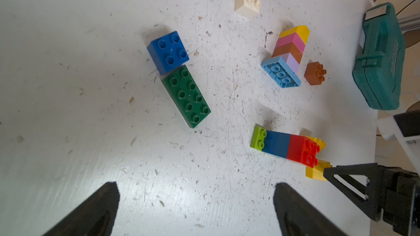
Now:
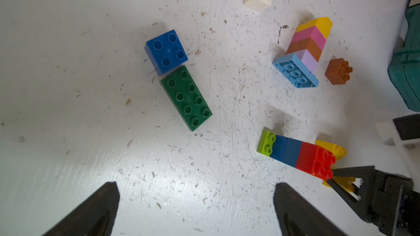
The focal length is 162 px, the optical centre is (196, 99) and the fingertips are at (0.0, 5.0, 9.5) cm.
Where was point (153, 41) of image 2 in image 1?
[158, 41]
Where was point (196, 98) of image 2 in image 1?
[197, 96]
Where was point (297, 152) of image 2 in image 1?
[286, 144]
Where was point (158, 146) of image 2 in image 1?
[161, 144]
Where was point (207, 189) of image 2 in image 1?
[207, 185]
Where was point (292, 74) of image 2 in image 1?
[277, 75]
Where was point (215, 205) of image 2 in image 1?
[214, 200]
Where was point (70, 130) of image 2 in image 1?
[73, 129]
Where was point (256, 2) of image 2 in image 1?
[246, 10]
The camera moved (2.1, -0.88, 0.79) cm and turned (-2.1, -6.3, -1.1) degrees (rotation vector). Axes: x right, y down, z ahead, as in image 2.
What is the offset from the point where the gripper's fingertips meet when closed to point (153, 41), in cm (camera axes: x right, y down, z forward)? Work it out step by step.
Same point in image 1: (158, 41)
Lens distortion: small
With the camera's turn undone = (158, 41) rotated by (2.1, 6.3, 1.1) degrees = (177, 35)
Parallax in x = 177 - 153 = 24 px
Pixels from centre = 177 - 196 = -19 px
Depth = (focal length * move right - pixels from centre * move ahead) / parallax = (162 * 2.1 - (-19) * 0.79) / 24 = (340.2 - (-15.01)) / 24 = 355.21 / 24 = 14.8 cm
Right of the camera ≈ -3.9 cm
Down from the camera ≈ -5.0 cm
Offset = (right, down, depth) - fingertips = (-3.9, -5.0, 14.8) - (0.0, 5.0, 9.5) = (-3.9, -10.0, 5.3) cm
Is that point where the fingertips would close? no
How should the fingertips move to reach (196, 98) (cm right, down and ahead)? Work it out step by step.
Same point in image 1: (197, 96)
Lens distortion: small
With the camera's turn undone = (197, 96) rotated by (2.1, 6.3, 1.1) degrees = (215, 90)
Parallax in x = 215 - 196 = 19 px
Pixels from centre = 215 - 196 = 19 px
Depth = (focal length * move right - pixels from centre * move ahead) / parallax = (162 * 2.1 - 19 * 0.79) / 19 = (340.2 - 15.01) / 19 = 325.19 / 19 = 17.1 cm
Right of the camera = (x - centre x) * depth / focal length = (196 - 196) * 17.1 / 162 = 0.0 cm
Down from the camera = (y - centre y) * depth / focal length = (98 - 99) * 17.1 / 162 = -0.1 cm
Offset = (right, down, depth) - fingertips = (0.0, -0.1, 17.1) - (0.0, 5.0, 9.5) = (0.0, -5.1, 7.6) cm
Is that point where the fingertips would close? no
